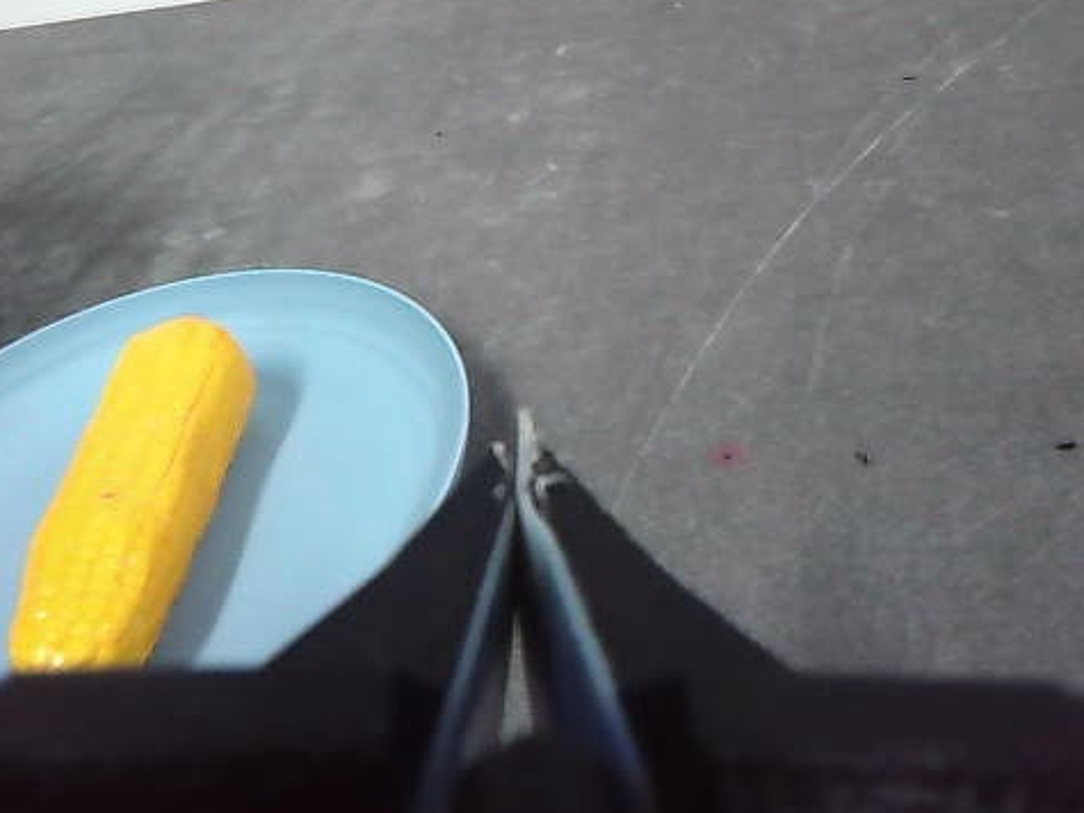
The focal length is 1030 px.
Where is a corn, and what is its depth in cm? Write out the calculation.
Pixel: (124, 521)
Edges: (64, 475), (201, 533)
Size in pixels = sqrt((201 - 64)**2 + (533 - 475)**2) = 149 px
Real size ~ 3.9 cm
Depth = focal length * real size / size in pixels = 1030 * 3.9 / 149 = 27.0 cm
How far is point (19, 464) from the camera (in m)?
0.341
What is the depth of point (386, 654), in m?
0.080
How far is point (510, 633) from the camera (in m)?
0.118
